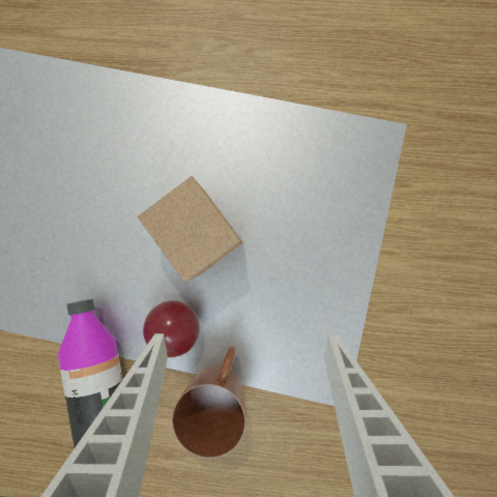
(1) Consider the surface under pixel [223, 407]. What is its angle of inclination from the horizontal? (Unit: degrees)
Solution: 0
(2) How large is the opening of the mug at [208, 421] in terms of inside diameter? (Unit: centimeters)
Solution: 8
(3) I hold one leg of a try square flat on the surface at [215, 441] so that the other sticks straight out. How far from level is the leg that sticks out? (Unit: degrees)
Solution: 4
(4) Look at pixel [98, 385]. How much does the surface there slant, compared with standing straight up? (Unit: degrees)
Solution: 54
